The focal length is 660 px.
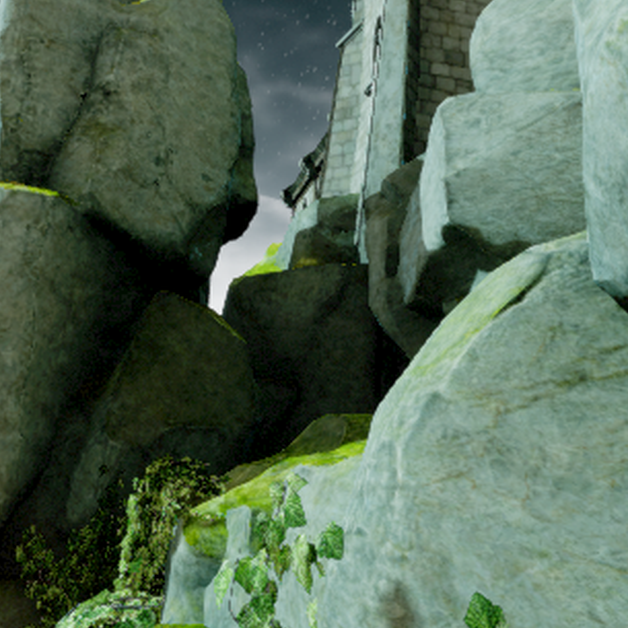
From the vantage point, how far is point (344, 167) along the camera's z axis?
17820 millimetres

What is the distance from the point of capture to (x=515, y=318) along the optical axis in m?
3.23

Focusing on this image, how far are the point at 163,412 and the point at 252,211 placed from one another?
4.26 metres

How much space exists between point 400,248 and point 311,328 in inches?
99.6

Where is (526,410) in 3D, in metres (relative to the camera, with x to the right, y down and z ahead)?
(0.85, 0.36, 3.02)

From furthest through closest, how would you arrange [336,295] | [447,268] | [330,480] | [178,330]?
[336,295] → [178,330] → [447,268] → [330,480]

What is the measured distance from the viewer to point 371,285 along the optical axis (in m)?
11.4

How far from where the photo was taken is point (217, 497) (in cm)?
702

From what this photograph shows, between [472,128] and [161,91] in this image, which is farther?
[161,91]

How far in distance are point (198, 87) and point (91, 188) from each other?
2926 mm

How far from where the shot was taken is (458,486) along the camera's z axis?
9.80 ft

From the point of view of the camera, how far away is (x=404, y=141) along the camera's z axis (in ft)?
44.2

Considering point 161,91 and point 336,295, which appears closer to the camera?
point 161,91

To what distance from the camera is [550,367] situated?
3.07 m

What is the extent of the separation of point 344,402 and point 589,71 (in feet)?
32.9

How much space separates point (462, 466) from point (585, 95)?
155 centimetres

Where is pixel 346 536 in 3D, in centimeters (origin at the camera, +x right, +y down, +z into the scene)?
(12, 96, 331)

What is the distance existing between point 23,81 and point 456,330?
25.4 feet

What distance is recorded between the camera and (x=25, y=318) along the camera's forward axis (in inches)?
308

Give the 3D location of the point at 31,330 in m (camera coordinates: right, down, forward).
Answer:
(-3.46, 0.18, 7.86)

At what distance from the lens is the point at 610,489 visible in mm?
2799

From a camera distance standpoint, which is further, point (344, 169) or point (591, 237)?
point (344, 169)

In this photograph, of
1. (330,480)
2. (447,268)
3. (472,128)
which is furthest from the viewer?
(447,268)
